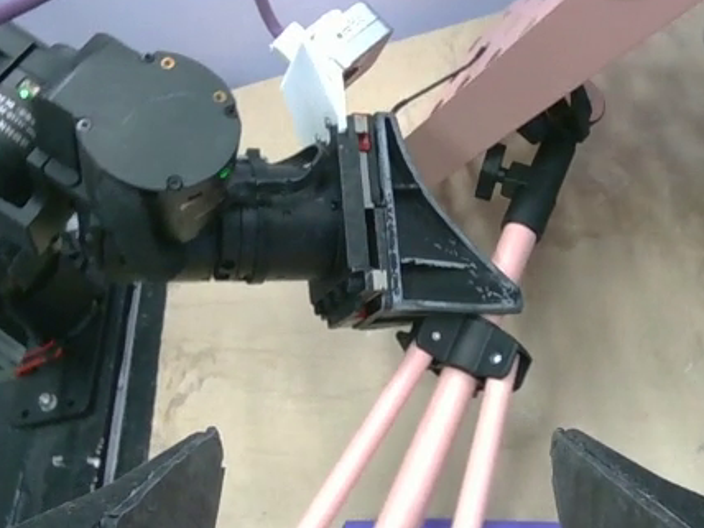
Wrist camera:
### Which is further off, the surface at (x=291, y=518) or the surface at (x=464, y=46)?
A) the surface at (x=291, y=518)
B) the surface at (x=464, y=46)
B) the surface at (x=464, y=46)

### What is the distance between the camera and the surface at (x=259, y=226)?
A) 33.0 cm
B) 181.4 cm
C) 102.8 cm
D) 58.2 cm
A) 33.0 cm

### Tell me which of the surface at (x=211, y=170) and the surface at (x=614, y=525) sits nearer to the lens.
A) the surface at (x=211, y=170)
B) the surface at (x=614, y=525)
B) the surface at (x=614, y=525)

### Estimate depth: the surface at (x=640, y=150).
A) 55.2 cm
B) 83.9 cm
A) 55.2 cm

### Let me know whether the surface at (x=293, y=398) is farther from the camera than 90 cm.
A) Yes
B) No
B) No

